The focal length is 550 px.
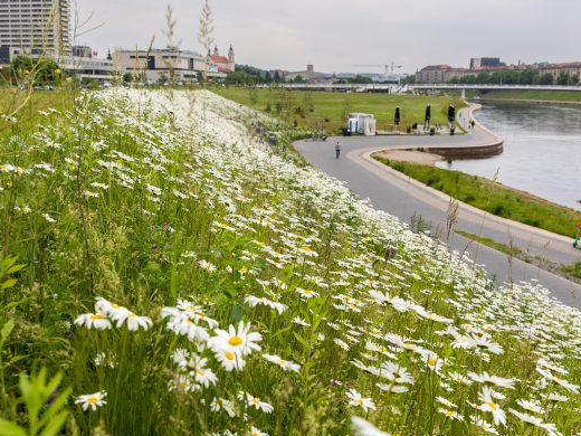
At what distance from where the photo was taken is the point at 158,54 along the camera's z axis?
576 centimetres

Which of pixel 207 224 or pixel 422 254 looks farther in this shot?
pixel 422 254

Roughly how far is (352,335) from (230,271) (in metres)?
0.93

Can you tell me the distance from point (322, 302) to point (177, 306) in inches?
44.4

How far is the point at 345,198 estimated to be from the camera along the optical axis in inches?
450

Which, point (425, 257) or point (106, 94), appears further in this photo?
point (106, 94)

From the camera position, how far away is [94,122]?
653 cm

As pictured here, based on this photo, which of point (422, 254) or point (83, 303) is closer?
point (83, 303)

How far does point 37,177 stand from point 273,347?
7.46 ft

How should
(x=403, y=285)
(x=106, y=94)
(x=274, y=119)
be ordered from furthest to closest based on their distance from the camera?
1. (x=274, y=119)
2. (x=106, y=94)
3. (x=403, y=285)

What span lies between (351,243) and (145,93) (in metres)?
6.62

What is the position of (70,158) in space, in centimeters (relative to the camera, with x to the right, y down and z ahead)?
(-187, -51, 463)

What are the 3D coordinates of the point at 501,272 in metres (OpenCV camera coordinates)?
(4.84, 1.24, 12.67)

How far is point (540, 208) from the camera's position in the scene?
22.7 meters

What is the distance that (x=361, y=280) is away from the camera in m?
5.40

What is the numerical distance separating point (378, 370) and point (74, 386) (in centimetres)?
141

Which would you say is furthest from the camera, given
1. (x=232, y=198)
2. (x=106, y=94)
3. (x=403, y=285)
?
(x=106, y=94)

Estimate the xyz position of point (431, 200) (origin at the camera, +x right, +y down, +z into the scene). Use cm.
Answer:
(537, -66, 2085)

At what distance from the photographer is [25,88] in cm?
315

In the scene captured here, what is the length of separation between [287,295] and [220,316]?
125 cm

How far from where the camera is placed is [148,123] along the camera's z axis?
26.8 feet

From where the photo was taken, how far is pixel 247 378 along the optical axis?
251 centimetres

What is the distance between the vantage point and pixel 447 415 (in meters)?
2.75
